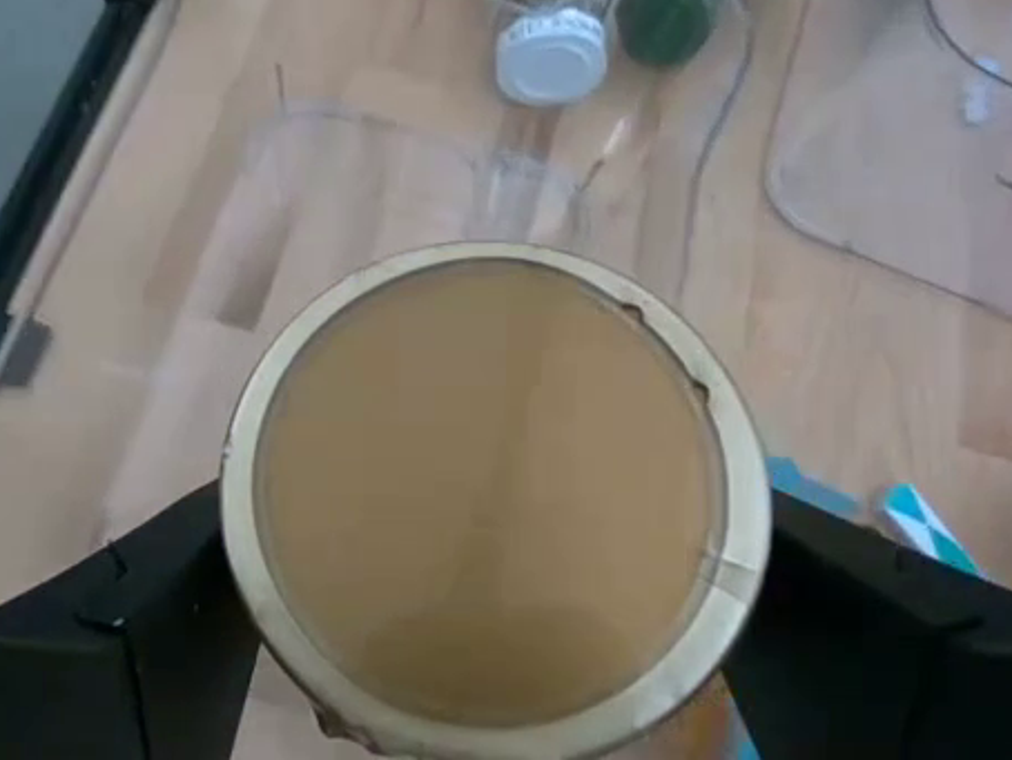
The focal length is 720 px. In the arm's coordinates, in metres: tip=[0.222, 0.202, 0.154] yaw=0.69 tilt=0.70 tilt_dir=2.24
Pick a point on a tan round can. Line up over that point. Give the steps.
Tan round can: pixel (493, 482)
Spot straight below the gripper: (472, 485)
Error right in the picture: about 0.000 m
Error up in the picture: about -0.005 m
Picture right, in the arm's axes = (cos(yaw), sin(yaw)) = (cos(0.69), sin(0.69)) = (0.771, 0.637)
Picture up, in the arm's axes = (-sin(yaw), cos(yaw)) = (-0.637, 0.771)
Move = error right * picture right + error up * picture up = 0.000 * (0.771, 0.637) + (-0.005) * (-0.637, 0.771) = (0.003, -0.004) m
Target = tip + move = (0.222, 0.202) + (0.003, -0.004) = (0.225, 0.198) m
Length of the move = sqrt(0.003^2 + (-0.004)^2) = 0.005 m
Lined up already (within 0.02 m)? 0.005 < 0.02, so yes
